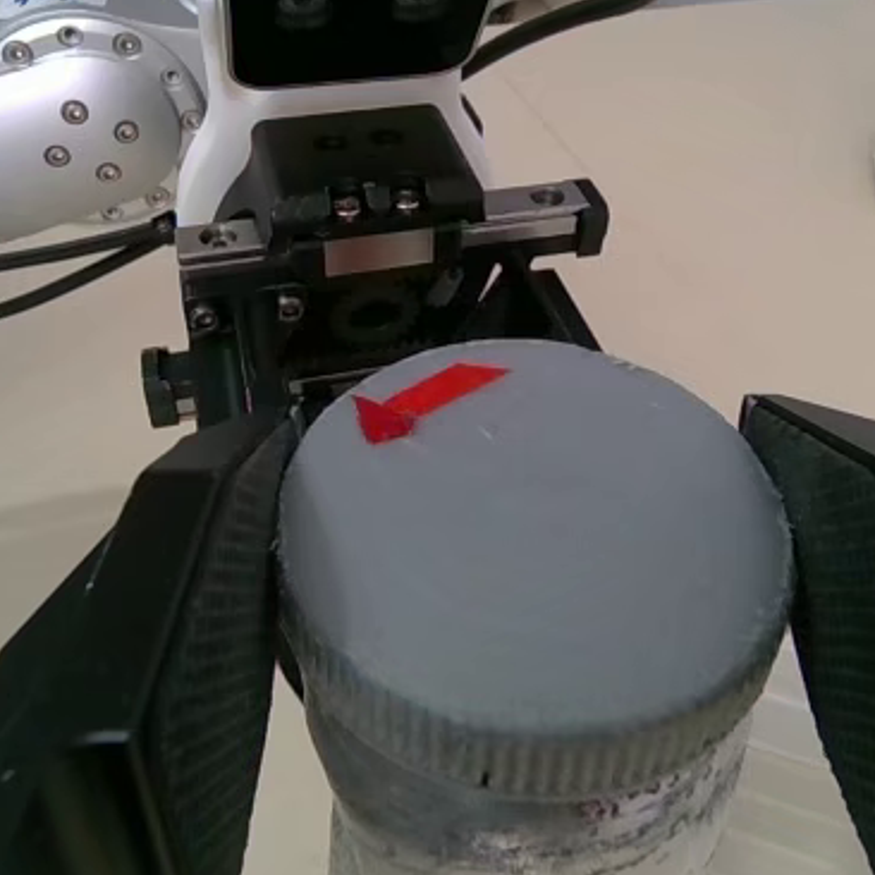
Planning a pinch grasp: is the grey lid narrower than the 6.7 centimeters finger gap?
yep

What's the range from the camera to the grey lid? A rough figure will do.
8 centimeters

